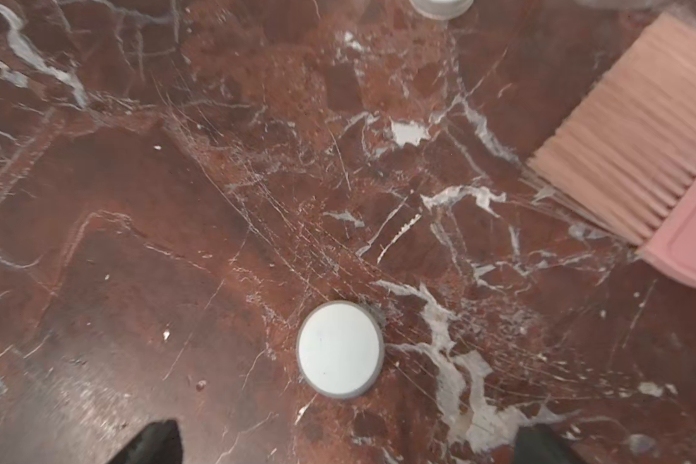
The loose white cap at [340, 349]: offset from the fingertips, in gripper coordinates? Left by 0.3cm; down by 5.5cm; forward by 8.1cm.
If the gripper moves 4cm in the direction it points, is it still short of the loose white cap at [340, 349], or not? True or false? True.
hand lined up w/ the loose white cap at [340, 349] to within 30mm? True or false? False.
